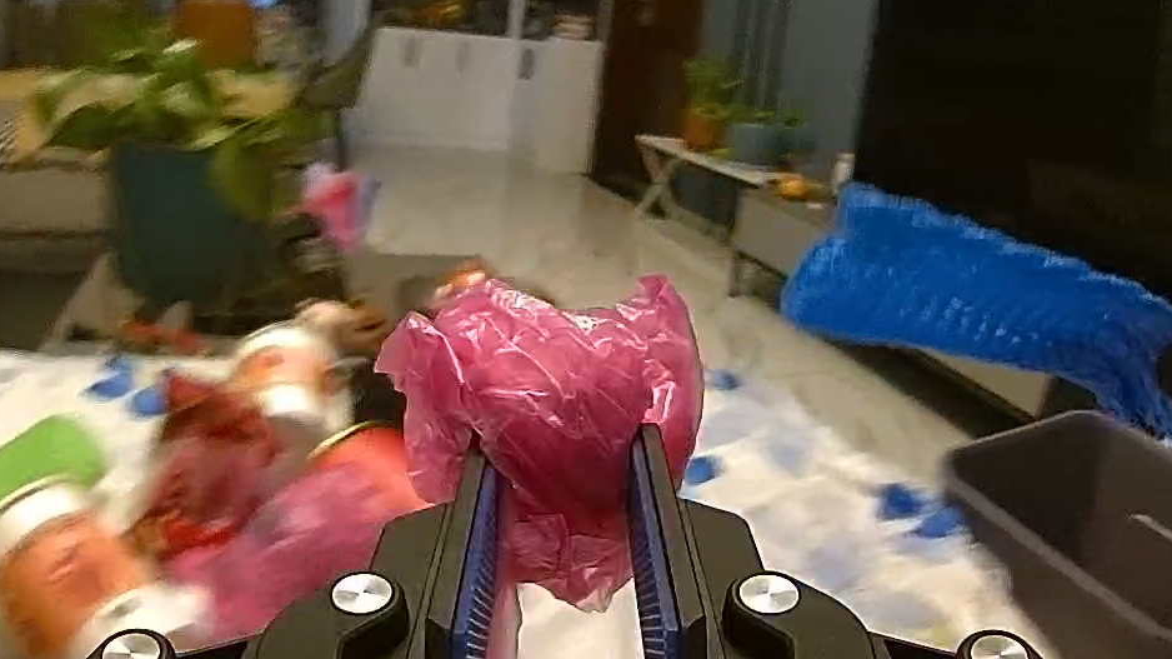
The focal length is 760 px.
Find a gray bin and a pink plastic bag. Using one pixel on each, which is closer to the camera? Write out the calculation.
Gray bin: pixel (1133, 554), depth ≈ 45.3 cm
Pink plastic bag: pixel (557, 392), depth ≈ 11.8 cm
Compare the depths: 11.8 < 45.3
Answer: pink plastic bag
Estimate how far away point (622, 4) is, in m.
4.500
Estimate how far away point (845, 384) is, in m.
2.036
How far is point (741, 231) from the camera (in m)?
2.628
